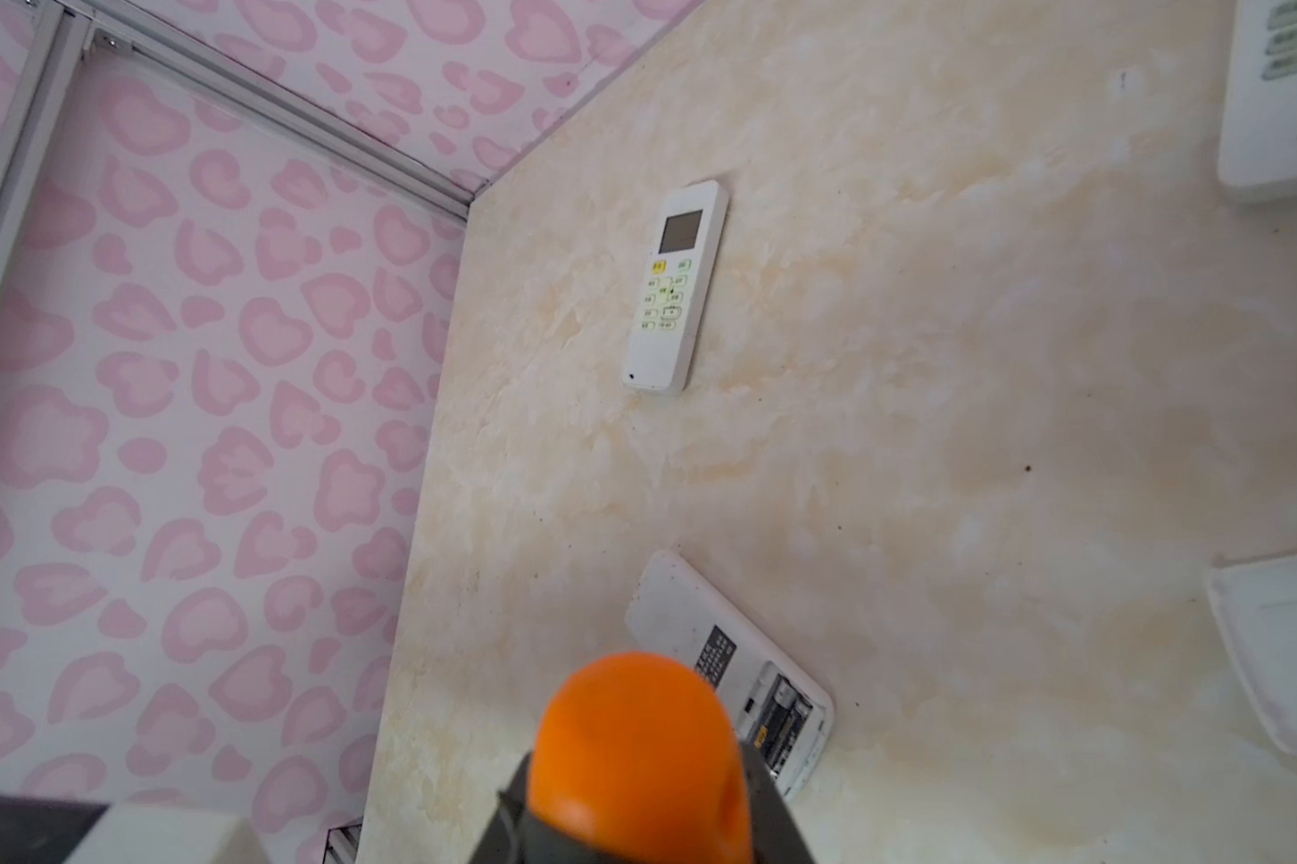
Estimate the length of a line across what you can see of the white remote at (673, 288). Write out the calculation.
Physical span: about 13.3 cm
Opposite edges: (649, 391), (699, 183)
Apparent span = sqrt((699 - 649)^2 + (391 - 183)^2) = 214 px
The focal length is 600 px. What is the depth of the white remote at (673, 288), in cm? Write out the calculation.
Depth = focal length * physical span / apparent span = 600 * 13.3 / 214 = 37.3 cm
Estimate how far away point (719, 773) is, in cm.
7.1
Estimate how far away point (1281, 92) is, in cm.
18.7
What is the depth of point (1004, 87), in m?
0.270
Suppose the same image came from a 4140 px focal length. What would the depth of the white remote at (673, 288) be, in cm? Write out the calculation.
Depth = focal length * physical span / apparent span = 4140 * 13.3 / 214 = 257.3 cm
